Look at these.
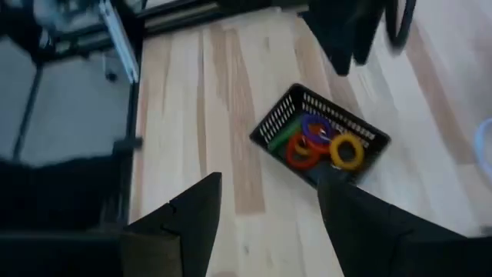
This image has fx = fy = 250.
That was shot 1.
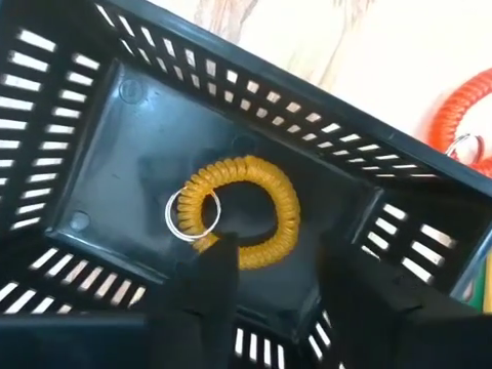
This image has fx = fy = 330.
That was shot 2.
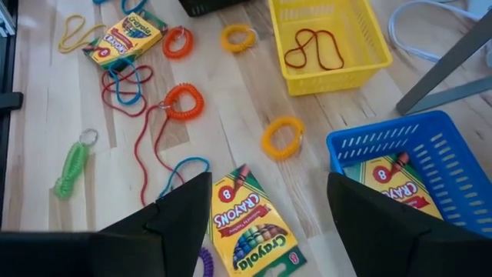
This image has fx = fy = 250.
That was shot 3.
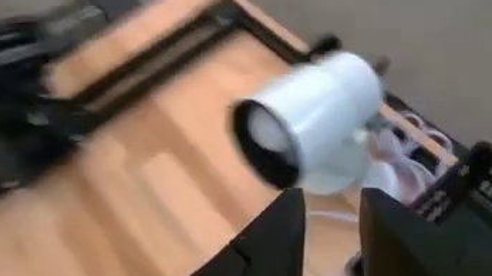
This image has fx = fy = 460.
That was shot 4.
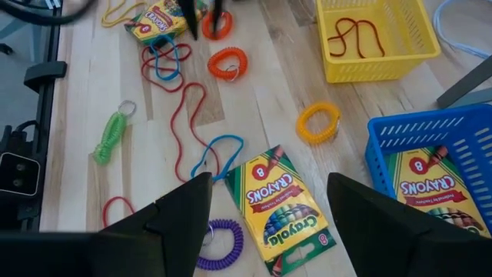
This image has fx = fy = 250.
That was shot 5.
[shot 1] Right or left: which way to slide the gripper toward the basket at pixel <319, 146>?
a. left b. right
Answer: b
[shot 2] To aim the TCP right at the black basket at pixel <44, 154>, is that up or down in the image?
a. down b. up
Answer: b
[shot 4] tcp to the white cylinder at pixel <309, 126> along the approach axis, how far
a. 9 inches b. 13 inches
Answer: b
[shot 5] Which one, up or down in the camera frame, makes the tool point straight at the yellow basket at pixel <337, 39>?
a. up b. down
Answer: a
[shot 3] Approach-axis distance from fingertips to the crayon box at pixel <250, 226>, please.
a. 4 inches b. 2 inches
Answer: a
